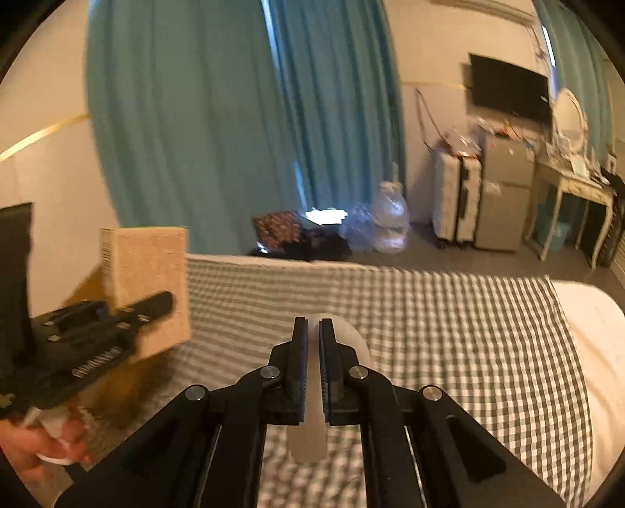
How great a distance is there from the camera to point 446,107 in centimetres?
122.5

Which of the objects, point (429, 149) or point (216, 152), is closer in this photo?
point (216, 152)

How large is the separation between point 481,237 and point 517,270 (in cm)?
33.9

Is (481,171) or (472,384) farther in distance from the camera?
(481,171)

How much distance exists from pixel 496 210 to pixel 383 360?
141.7 centimetres

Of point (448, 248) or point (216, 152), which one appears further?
point (448, 248)

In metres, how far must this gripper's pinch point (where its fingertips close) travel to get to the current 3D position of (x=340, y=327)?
0.014

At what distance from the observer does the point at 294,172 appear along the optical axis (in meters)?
1.847

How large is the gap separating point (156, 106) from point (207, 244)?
0.701m

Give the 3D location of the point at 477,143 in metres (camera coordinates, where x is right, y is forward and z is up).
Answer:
(1.004, 1.083, 0.707)

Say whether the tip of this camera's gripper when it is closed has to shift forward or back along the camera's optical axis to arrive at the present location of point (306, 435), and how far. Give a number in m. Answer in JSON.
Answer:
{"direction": "back", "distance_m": 0.035}

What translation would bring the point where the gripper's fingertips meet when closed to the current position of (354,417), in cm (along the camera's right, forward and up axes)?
(1.2, -6.6, -1.3)

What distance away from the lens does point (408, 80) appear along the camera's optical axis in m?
1.223

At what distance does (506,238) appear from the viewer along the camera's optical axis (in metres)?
1.203

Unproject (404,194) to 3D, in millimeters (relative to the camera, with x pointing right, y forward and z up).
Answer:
(701, 1699, 502)

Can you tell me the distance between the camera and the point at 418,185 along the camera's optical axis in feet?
5.290

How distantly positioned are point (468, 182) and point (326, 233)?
99.3 centimetres

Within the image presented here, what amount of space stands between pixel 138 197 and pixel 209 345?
741 mm

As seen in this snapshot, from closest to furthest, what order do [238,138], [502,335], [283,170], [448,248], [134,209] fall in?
[502,335] → [134,209] → [238,138] → [448,248] → [283,170]

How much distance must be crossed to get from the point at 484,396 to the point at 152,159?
45.35 inches

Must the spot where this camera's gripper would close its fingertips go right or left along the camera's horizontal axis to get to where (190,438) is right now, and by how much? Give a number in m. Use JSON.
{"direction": "left", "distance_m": 0.034}

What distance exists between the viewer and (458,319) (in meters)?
0.308

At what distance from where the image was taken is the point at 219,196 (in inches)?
44.64

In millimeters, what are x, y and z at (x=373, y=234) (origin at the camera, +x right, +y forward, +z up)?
(373, 1450, 159)

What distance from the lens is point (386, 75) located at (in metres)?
1.284

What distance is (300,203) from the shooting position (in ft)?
6.561

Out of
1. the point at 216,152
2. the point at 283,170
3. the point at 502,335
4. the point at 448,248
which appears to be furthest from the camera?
the point at 283,170
